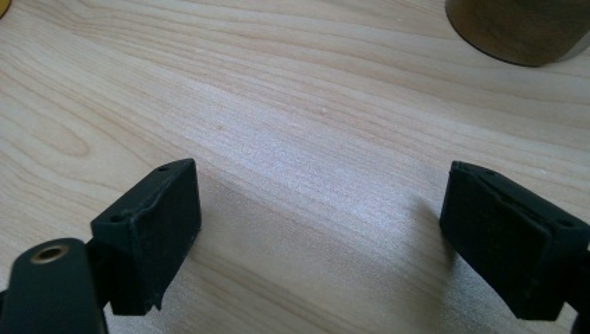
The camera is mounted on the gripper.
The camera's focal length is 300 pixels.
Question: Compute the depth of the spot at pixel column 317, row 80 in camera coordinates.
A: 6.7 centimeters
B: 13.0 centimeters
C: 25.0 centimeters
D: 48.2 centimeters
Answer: B

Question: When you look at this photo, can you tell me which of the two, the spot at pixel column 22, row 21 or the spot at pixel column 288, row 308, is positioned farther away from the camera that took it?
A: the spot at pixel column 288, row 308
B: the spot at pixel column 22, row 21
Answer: B

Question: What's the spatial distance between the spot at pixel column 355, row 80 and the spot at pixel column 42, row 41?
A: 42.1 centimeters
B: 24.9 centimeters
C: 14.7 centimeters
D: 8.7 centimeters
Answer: C

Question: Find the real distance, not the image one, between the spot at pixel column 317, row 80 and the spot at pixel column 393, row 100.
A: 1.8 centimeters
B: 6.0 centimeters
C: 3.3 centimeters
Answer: C

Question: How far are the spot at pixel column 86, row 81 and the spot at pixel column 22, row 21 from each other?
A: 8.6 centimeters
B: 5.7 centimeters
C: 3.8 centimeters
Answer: B

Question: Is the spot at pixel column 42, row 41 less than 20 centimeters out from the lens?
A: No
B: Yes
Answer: B

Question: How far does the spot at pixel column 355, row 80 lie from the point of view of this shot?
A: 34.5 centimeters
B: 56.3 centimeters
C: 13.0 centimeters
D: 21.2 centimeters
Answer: C

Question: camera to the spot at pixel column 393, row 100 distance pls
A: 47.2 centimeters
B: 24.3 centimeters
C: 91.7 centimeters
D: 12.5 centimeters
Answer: D

